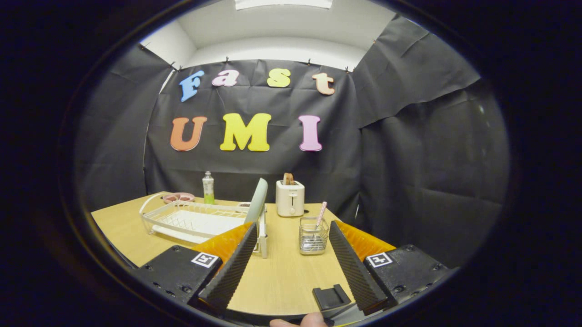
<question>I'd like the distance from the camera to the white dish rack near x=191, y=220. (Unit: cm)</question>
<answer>40.5 cm</answer>
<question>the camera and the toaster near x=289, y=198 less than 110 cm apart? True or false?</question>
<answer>true</answer>
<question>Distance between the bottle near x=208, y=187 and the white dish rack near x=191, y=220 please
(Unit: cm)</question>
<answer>27.0 cm</answer>
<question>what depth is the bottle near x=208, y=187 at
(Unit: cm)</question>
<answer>64.6 cm</answer>
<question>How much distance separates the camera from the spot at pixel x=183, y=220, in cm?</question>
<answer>39.1 cm</answer>
